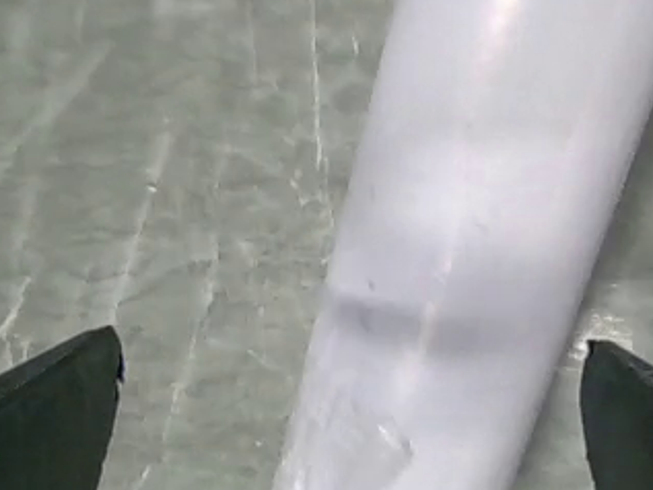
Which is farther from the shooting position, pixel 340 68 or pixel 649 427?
pixel 340 68

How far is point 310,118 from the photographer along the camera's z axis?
0.861 feet

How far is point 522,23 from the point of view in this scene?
0.176 metres

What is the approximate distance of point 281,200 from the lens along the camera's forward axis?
0.273m

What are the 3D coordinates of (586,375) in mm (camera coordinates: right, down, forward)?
(47, 24, 142)

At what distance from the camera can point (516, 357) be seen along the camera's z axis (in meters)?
0.202

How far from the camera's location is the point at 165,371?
309 millimetres

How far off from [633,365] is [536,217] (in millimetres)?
70

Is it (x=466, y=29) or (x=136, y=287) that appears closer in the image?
(x=466, y=29)

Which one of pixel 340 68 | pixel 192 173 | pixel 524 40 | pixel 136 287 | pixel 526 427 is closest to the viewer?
pixel 524 40

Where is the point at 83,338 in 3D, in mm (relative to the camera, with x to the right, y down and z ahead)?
(-41, 16, 139)

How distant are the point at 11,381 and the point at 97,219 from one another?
0.656 ft

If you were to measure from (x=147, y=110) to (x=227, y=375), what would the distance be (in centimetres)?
9.9

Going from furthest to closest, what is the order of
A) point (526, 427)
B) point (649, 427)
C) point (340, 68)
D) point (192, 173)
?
point (192, 173), point (340, 68), point (526, 427), point (649, 427)

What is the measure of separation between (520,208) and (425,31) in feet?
0.155

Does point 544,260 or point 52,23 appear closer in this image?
point 544,260

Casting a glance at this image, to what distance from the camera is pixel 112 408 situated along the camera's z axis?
148 mm

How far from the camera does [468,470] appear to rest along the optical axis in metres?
0.211

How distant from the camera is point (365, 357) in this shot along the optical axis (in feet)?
0.687

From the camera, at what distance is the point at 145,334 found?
1.019 ft

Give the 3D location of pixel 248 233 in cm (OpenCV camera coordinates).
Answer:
(-2.7, -0.4, 28.1)

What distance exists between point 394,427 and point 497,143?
0.078m

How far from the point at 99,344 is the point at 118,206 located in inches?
6.74
